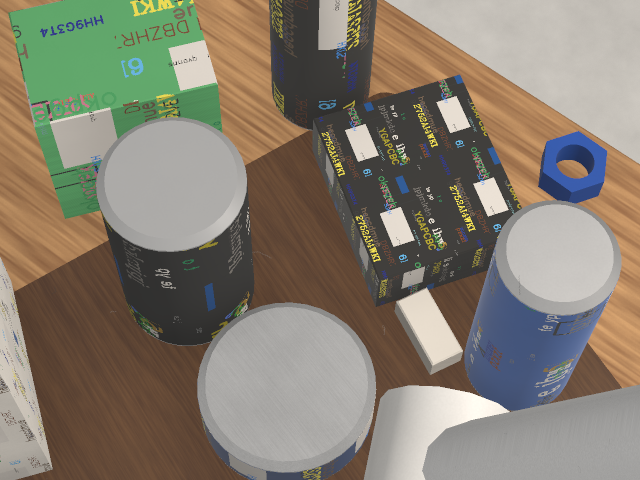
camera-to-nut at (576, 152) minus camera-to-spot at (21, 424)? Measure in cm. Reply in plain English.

The depth offset of the nut at (576, 152) relative to the spot at (21, 424) is 13.5 cm.

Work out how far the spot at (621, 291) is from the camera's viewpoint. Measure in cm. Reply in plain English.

In camera coordinates, the spot at (621, 291) has a depth of 74.2 cm.

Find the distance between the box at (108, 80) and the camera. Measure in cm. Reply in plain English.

The distance between the lens and the box at (108, 80) is 67.7 cm.

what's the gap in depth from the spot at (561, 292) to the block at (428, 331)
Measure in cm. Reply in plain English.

From the camera, the block at (428, 331) is more distant than the spot at (561, 292) by 12.0 cm.

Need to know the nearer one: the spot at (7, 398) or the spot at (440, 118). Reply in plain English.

Comparing the spot at (7, 398) and the spot at (440, 118), the smaller distance from the camera belongs to the spot at (7, 398).

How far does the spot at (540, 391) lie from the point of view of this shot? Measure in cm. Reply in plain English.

The distance between the lens and the spot at (540, 391) is 68.4 cm.

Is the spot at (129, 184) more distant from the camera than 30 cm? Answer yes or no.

Yes

